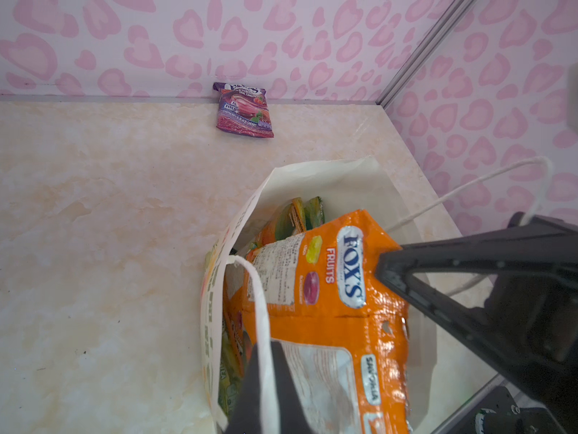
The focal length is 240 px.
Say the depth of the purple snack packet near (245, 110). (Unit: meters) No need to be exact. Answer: About 0.53 m
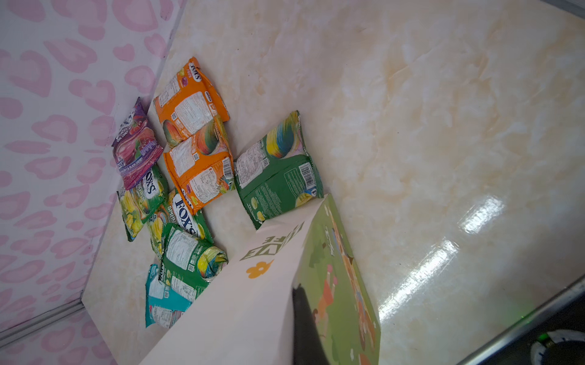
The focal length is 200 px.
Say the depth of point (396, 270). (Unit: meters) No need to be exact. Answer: About 0.29 m
